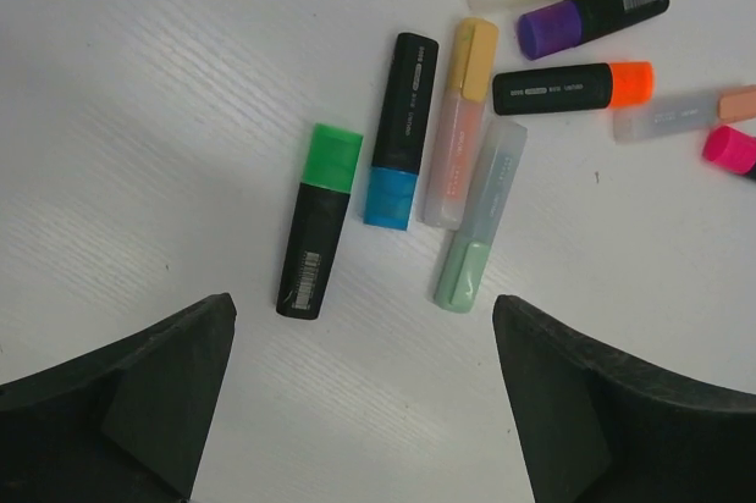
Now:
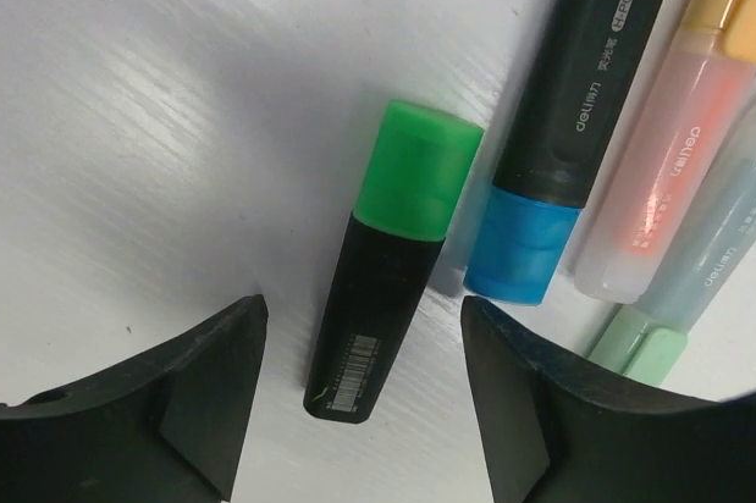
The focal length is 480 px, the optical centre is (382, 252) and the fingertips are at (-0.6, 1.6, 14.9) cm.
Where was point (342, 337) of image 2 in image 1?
[299, 256]
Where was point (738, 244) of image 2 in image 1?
[500, 192]
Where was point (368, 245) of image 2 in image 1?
[310, 194]
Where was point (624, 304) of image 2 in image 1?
[455, 231]
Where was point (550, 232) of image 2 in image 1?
[404, 187]
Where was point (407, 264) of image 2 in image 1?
[332, 204]
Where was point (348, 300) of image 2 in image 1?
[302, 229]
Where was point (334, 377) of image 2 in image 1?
[295, 283]
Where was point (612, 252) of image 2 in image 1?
[440, 199]
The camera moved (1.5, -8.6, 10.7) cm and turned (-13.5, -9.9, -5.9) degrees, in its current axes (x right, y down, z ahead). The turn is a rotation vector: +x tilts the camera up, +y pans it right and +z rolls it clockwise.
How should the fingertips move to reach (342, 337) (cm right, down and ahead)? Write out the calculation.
In image 1: (299, 256)
Lens distortion: small
Without the rotation = (299, 256) rotated by (13.5, 9.9, 5.9) degrees = (388, 137)
Parallax in y = 137 - 337 = -200 px
Pixels from centre = 137 - 252 = -115 px
Depth = (focal length * move down - pixels from centre * move ahead) / parallax = (480 * (-8.6) - (-115) * 10.7) / (-200) = (-4128 - (-1230.5)) / (-200) = -2897.5 / (-200) = 14.5 cm
Right of the camera = (x - centre x) * depth / focal length = (342 - 382) * 14.5 / 480 = -1.2 cm
Down from the camera = (y - centre y) * depth / focal length = (337 - 252) * 14.5 / 480 = 2.6 cm
From the fingertips = (right, down, depth) - fingertips = (-1.2, 2.6, 14.5) - (-0.6, 1.6, 14.9) = (-0.6, 1.0, -0.4) cm
Would the fingertips close on that exact spot? yes
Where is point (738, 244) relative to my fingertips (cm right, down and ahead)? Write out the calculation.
In image 1: (500, 192)
Lens distortion: small
Without the rotation = (500, 192) rotated by (13.5, 9.9, 5.9) degrees = (616, 82)
Parallax in y = 82 - 244 = -162 px
Pixels from centre = 82 - 252 = -170 px
Depth = (focal length * move down - pixels from centre * move ahead) / parallax = (480 * (-8.6) - (-170) * 10.7) / (-162) = (-4128 - (-1819)) / (-162) = -2309 / (-162) = 14.3 cm
Right of the camera: about 10.8 cm
Down from the camera: about -0.2 cm
From the fingertips = (right, down, depth) - fingertips = (10.8, -0.2, 14.3) - (-0.6, 1.6, 14.9) = (11.4, -1.8, -0.6) cm
Would the fingertips close on that exact spot? no
